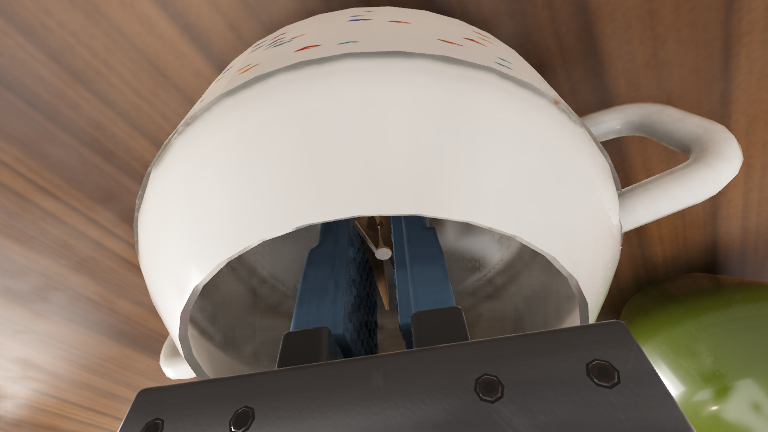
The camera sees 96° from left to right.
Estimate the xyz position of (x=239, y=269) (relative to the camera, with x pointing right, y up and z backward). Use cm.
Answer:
(-6.2, -2.3, -15.1)

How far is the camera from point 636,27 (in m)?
0.126

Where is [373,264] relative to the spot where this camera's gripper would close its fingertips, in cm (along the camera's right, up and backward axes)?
(-0.3, -1.1, 0.2)

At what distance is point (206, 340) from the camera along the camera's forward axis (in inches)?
4.67

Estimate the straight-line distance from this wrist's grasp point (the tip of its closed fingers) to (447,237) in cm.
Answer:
5.3

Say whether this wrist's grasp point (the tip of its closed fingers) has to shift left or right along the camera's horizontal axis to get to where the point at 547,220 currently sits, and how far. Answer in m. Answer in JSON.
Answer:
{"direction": "right", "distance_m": 0.032}

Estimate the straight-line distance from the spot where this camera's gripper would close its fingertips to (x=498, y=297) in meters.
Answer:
0.067

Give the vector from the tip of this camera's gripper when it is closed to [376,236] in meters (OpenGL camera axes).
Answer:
(-0.002, 0.000, 0.010)

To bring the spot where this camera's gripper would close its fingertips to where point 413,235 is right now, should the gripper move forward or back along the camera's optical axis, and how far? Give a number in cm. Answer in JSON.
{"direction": "back", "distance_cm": 3.3}

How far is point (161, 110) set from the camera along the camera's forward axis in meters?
0.140

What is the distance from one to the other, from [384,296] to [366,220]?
4.1 centimetres

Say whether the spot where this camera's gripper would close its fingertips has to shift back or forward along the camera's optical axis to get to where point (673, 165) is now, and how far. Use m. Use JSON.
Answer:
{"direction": "forward", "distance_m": 0.033}

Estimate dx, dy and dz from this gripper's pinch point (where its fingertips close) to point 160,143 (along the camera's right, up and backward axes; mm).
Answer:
(-94, 38, -18)

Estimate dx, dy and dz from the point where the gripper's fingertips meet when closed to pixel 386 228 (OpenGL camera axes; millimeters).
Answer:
(2, 3, 13)

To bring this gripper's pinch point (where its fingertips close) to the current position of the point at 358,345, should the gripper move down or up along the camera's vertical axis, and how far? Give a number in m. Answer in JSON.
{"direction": "down", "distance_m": 0.026}

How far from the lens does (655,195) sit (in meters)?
0.083

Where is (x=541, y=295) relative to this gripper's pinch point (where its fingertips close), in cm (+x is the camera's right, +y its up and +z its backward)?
(6.3, -2.4, -0.6)

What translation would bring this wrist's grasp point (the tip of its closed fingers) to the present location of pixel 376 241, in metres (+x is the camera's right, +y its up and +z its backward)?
(-0.002, -0.002, 0.009)
